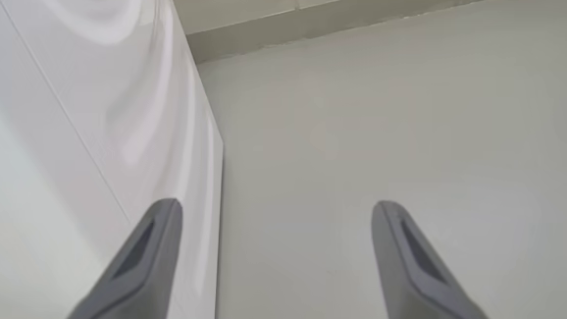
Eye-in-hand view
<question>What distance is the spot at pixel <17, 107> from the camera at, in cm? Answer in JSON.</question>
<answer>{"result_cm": 25.2}</answer>
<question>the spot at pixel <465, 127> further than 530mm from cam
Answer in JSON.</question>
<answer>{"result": true}</answer>
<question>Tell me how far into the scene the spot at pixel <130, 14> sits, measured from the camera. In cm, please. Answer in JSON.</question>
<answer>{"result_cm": 46.6}</answer>
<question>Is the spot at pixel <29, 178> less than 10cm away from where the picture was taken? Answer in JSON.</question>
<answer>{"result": false}</answer>
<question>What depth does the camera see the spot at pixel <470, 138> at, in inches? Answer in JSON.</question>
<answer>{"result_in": 27.6}</answer>
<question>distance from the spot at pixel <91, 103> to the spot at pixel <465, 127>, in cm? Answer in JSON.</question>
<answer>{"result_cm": 55.8}</answer>
